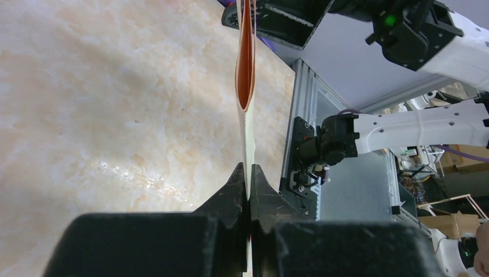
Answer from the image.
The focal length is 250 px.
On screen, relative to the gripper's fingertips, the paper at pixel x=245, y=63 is higher.
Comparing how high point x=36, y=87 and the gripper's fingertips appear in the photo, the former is higher.
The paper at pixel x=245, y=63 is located 71 millimetres from the end effector's fingertips.
